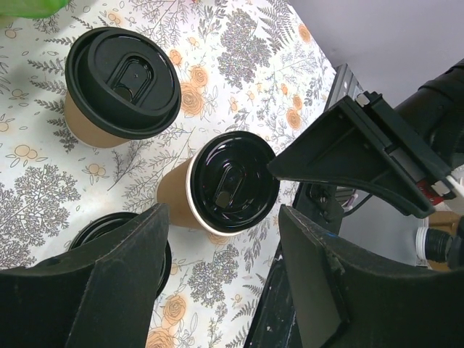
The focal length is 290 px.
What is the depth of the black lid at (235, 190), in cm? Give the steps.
Actual size ≈ 8.5 cm
Edges: (226, 133), (242, 229)
Size in pixels = √((242 - 226)² + (229 - 133)²) = 97 px
Depth = focal length · actual size / size in pixels = 290 · 8.5 / 97 = 25.4 cm
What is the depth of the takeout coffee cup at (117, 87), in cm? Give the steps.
Actual size ≈ 8.0 cm
Edges: (67, 87), (179, 87)
Size in pixels = 179 - 67 = 112 px
Depth = focal length · actual size / size in pixels = 290 · 8.0 / 112 = 20.7 cm
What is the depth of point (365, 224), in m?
0.617
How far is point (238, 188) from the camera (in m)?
0.260
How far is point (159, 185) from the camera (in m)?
0.315
